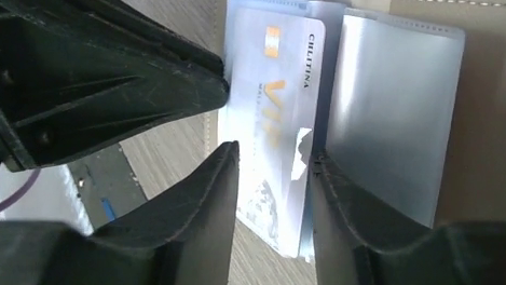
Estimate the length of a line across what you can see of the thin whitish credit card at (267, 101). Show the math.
Real span: about 8.6 cm
Edges: (252, 229), (279, 13)
Span in pixels = sqrt((279 - 252)^2 + (229 - 13)^2) = 218 px
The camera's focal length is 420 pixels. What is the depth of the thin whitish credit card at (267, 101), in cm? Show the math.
Depth = focal length * real span / span in pixels = 420 * 8.6 / 218 = 16.6 cm
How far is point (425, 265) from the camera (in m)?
0.04
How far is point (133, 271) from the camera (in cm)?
4.7
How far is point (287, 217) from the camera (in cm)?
15.6
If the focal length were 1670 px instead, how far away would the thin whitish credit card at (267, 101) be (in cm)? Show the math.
Depth = focal length * real span / span in pixels = 1670 * 8.6 / 218 = 65.9 cm
